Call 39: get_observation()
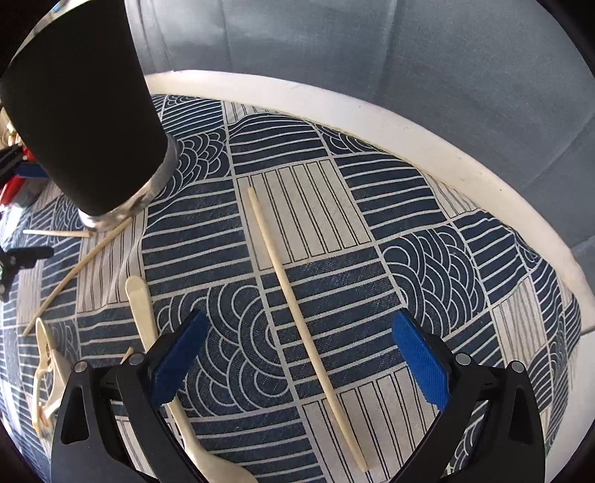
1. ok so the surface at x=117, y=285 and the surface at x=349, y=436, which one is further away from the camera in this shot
surface at x=117, y=285
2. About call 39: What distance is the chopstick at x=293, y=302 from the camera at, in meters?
0.120
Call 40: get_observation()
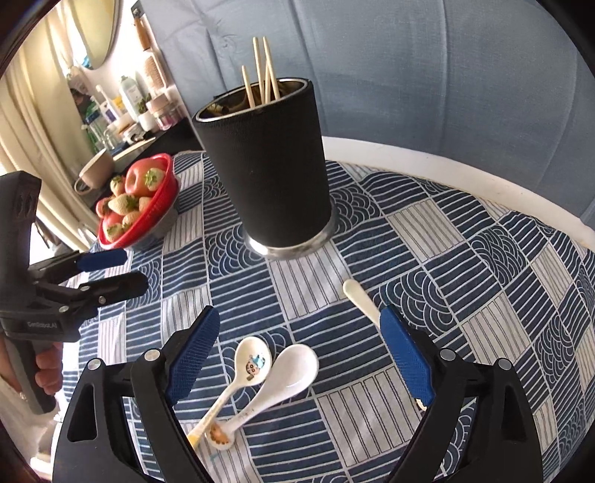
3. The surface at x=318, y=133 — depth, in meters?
0.178
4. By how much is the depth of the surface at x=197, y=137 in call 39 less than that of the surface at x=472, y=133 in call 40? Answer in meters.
0.046
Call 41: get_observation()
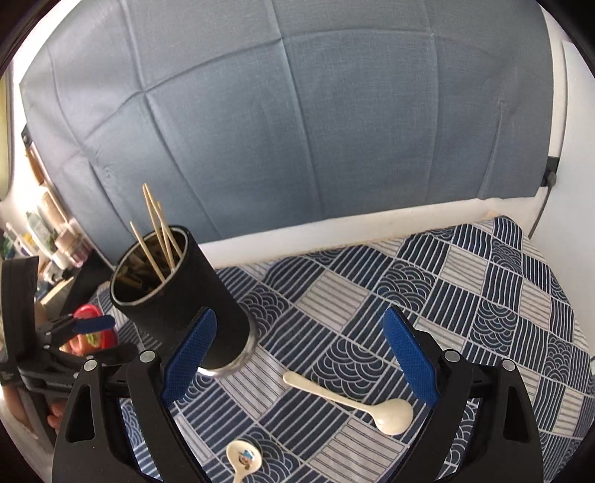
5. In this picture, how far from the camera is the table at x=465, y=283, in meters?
0.263
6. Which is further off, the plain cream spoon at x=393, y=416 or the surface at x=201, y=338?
plain cream spoon at x=393, y=416
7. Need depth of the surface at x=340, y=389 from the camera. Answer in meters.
0.216
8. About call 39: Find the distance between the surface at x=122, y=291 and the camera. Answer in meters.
0.117
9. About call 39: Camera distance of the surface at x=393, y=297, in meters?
0.124
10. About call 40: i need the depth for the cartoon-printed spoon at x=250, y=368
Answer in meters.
0.183
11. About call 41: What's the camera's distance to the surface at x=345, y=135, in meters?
0.292
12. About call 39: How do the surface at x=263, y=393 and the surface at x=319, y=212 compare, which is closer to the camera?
surface at x=263, y=393
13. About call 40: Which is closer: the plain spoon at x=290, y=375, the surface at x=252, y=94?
plain spoon at x=290, y=375
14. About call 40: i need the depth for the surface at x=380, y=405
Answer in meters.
0.146
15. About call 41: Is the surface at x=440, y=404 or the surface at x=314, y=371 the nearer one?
surface at x=440, y=404
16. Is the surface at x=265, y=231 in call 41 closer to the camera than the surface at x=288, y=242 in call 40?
nope
